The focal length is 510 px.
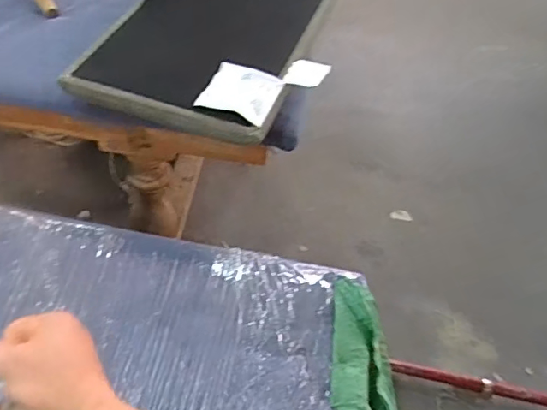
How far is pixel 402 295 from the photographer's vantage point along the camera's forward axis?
1.686 m

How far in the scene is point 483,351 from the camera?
161.0 centimetres

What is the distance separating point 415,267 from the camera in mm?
1697

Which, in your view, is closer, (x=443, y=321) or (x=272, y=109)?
(x=272, y=109)

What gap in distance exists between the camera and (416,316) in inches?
65.93

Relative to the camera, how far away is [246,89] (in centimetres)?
92.2

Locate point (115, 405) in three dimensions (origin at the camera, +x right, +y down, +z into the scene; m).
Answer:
(-0.116, 0.147, 0.360)

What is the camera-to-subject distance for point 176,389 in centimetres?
74.5

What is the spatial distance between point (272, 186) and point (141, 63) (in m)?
0.950

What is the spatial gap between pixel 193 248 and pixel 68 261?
22.8 centimetres

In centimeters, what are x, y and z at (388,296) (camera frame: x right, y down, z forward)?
(34.0, 28.6, 170.8)

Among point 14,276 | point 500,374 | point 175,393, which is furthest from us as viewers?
point 500,374

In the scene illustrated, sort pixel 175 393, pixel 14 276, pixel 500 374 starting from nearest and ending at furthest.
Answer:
pixel 175 393
pixel 14 276
pixel 500 374

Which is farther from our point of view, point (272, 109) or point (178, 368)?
point (272, 109)

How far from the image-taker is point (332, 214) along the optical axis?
1.787 m

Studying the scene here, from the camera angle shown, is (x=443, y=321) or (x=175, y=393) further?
(x=443, y=321)

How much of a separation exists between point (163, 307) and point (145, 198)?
50.9 centimetres

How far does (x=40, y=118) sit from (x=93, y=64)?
0.624ft

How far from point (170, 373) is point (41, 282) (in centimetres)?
28.1

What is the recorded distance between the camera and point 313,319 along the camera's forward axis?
2.805ft

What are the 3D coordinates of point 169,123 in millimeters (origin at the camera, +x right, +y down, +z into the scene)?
(-193, -150, 918)

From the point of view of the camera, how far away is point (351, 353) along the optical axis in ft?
2.741

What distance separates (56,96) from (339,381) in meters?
0.755
